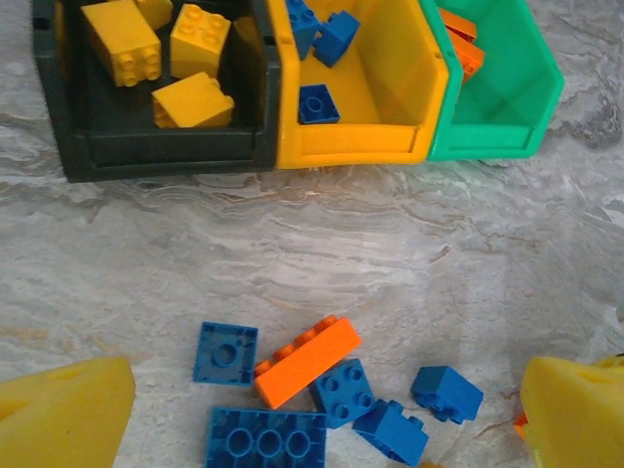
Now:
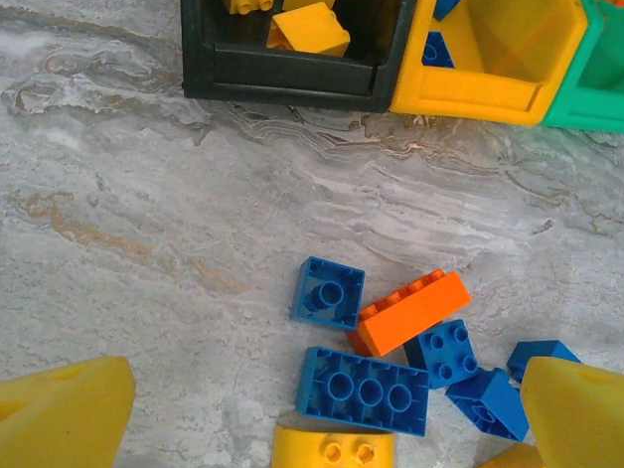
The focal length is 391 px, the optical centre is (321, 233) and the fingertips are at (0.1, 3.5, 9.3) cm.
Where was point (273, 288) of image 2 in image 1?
[175, 352]
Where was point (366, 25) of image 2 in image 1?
[247, 89]
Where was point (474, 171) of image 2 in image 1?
[371, 209]
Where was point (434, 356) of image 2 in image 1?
[331, 398]
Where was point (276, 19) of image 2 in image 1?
[156, 94]
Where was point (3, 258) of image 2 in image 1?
out of view
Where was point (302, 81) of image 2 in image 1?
[184, 154]
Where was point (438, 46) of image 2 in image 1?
[323, 97]
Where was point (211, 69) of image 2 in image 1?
[89, 155]
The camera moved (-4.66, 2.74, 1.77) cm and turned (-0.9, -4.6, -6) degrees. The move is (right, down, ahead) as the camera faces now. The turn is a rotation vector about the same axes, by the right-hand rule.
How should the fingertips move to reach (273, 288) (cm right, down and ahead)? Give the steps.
Same point in image 1: (175, 352)
Lens distortion: small
Without the rotation = (175, 352) rotated by (0.9, 4.6, 6) degrees = (199, 328)
Shift in x = 199 - 273 = -74 px
Pixels from centre = 199 - 321 = -122 px
Depth = (focal length · move right - pixels from centre · move ahead) / shift = (391 · (-4.66) - (-122) · 1.77) / (-74) = (-1822.06 - (-215.94)) / (-74) = -1606.12 / (-74) = 21.7 cm
Right of the camera = (x - centre x) · depth / focal length = (273 - 321) · 21.7 / 391 = -2.7 cm
Down from the camera = (y - centre y) · depth / focal length = (288 - 233) · 21.7 / 391 = 3.1 cm
From the fingertips = (right, down, depth) - fingertips = (-2.7, 3.1, 21.7) - (0.1, 3.5, 9.3) = (-2.8, -0.4, 12.4) cm
Would the fingertips close on that exact spot? no
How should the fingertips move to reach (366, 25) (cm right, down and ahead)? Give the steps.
Same point in image 1: (247, 89)
Lens distortion: small
Without the rotation = (247, 89) rotated by (0.9, 4.6, 6) degrees = (294, 78)
Shift in x = 294 - 366 = -72 px
Pixels from centre = 294 - 321 = -27 px
Depth = (focal length · move right - pixels from centre · move ahead) / shift = (391 · (-4.66) - (-27) · 1.77) / (-72) = (-1822.06 - (-47.79)) / (-72) = -1774.27 / (-72) = 24.6 cm
Right of the camera = (x - centre x) · depth / focal length = (366 - 321) · 24.6 / 391 = 2.8 cm
Down from the camera = (y - centre y) · depth / focal length = (25 - 233) · 24.6 / 391 = -13.1 cm
From the fingertips = (right, down, depth) - fingertips = (2.8, -13.1, 24.6) - (0.1, 3.5, 9.3) = (2.7, -16.6, 15.3) cm
Would the fingertips close on that exact spot? no
